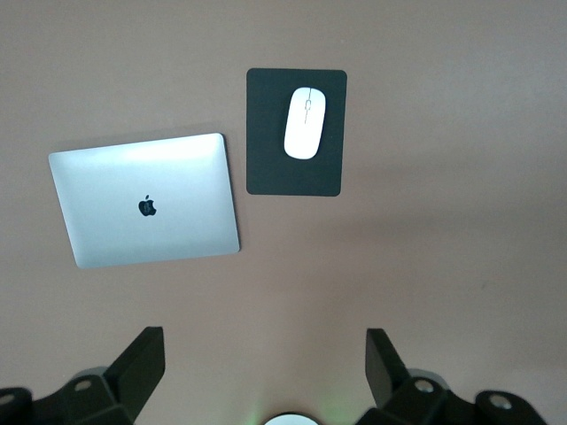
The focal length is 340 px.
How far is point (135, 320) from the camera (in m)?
0.660
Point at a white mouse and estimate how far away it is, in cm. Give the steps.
Position in the image: (304, 127)
Opposite edges: (299, 159), (310, 88)
Apparent span = sqrt((310 - 299)^2 + (159 - 88)^2) = 72 px
Physical span ≈ 11.4 cm
Distance = focal length * physical span / apparent span = 340 * 11.4 / 72 = 53.8 cm
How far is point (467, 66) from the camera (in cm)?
55.8
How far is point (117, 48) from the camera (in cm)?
55.2
